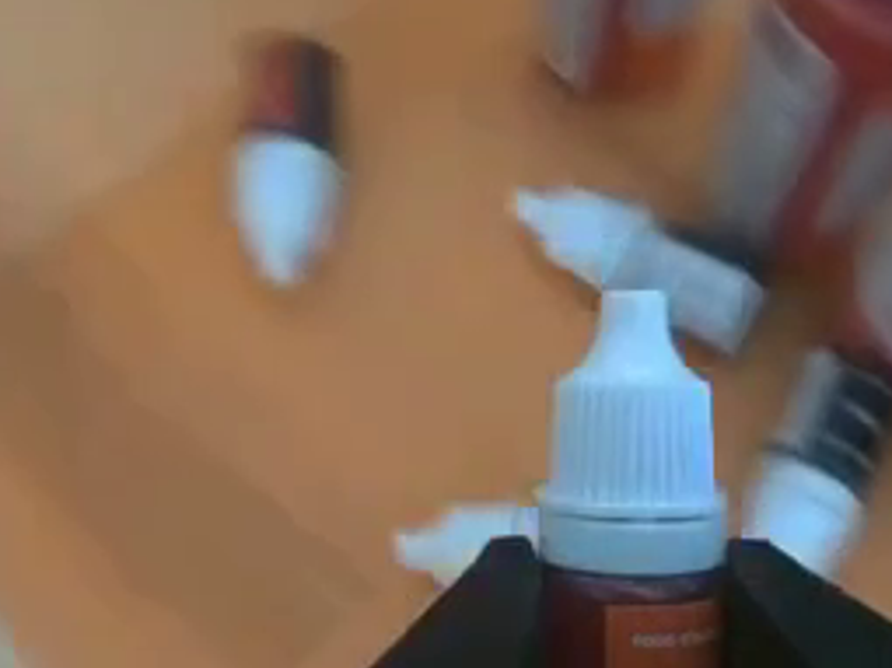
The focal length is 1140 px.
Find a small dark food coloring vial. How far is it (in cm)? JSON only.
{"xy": [631, 498], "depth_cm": 9.7}
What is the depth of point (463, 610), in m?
0.09
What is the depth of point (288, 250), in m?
0.21
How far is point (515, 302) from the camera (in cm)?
21.9
